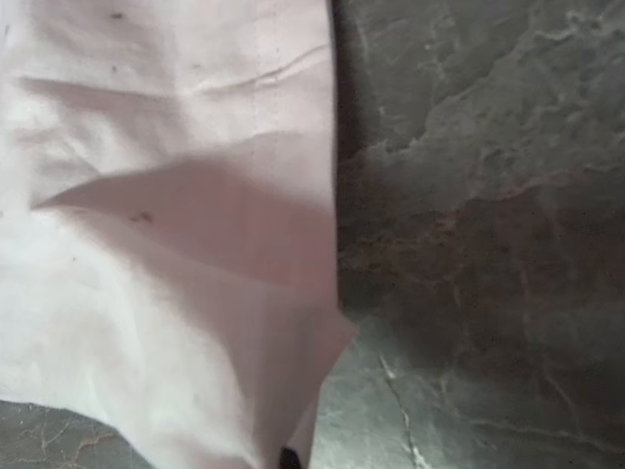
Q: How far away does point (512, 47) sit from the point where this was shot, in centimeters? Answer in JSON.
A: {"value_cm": 12.1}
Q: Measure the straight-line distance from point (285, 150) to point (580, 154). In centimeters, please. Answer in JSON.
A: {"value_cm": 7.1}
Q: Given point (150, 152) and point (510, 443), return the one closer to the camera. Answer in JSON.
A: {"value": "point (510, 443)"}
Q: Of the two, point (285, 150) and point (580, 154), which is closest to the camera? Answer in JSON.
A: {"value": "point (580, 154)"}
